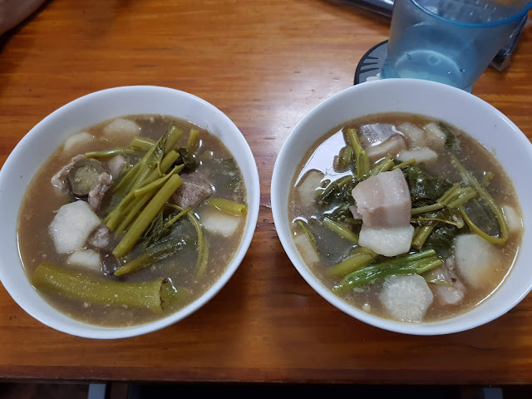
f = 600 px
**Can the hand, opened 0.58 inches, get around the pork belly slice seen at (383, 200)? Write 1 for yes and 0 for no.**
0

